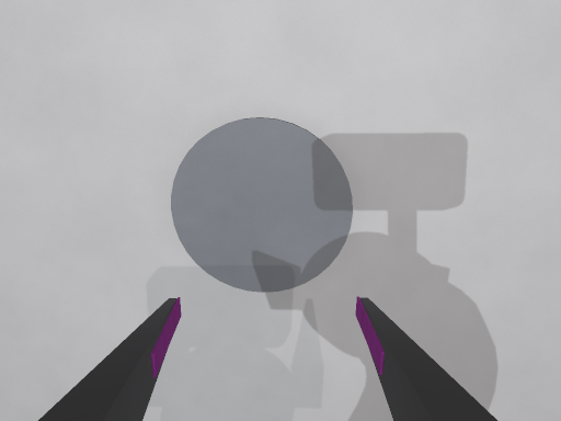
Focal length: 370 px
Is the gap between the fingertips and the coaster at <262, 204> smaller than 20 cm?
Yes.
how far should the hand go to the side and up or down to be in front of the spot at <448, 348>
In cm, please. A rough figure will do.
Right 11 cm and down 8 cm.
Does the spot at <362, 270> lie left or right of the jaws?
Right.
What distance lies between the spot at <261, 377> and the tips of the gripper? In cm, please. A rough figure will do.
15 cm.
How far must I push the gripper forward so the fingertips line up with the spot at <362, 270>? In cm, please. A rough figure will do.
9 cm.
